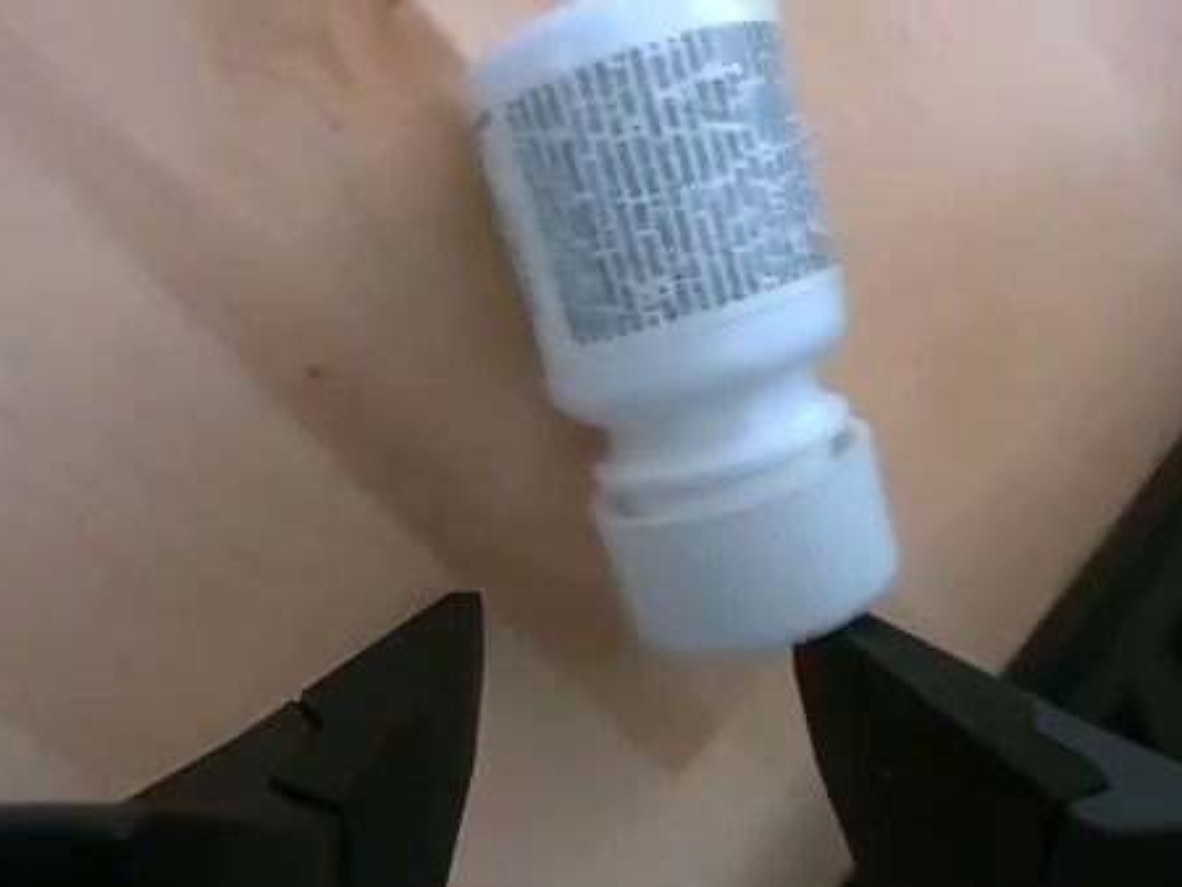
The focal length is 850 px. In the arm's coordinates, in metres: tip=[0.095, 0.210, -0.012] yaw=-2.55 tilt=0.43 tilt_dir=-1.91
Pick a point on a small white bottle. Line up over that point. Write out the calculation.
Small white bottle: pixel (642, 145)
Where the gripper would land: (657, 621)
Gap right in the picture: about -0.013 m
Gap up in the picture: about 0.052 m
Picture right, in the arm's axes = (cos(yaw), sin(yaw)) = (cos(-2.55), sin(-2.55)) = (-0.830, -0.558)
Picture up, in the arm's axes = (-sin(yaw), cos(yaw)) = (0.558, -0.830)
Move = gap right * picture right + gap up * picture up = -0.013 * (-0.830, -0.558) + 0.052 * (0.558, -0.830) = (0.040, -0.036) m
Goal = tip + move = (0.095, 0.210) + (0.040, -0.036) = (0.135, 0.174) m
Distance to move = sqrt(0.040^2 + (-0.036)^2) = 0.054 m
Already lined up (within 0.02 m)? 0.054 >= 0.02, so no
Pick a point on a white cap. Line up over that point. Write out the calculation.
White cap: pixel (752, 576)
Where the gripper would land: (657, 621)
Gap right in the picture: about 0.000 m
Gap up in the picture: about 0.011 m
Picture right, in the arm's axes = (cos(yaw), sin(yaw)) = (cos(-2.55), sin(-2.55)) = (-0.830, -0.558)
Picture up, in the arm's axes = (-sin(yaw), cos(yaw)) = (0.558, -0.830)
Move = gap right * picture right + gap up * picture up = 0.000 * (-0.830, -0.558) + 0.011 * (0.558, -0.830) = (0.006, -0.009) m
Goal = tip + move = (0.095, 0.210) + (0.006, -0.009) = (0.101, 0.201) m
Distance to move = sqrt(0.006^2 + (-0.009)^2) = 0.011 m
Already lined up (within 0.02 m)? 0.011 < 0.02, so yes
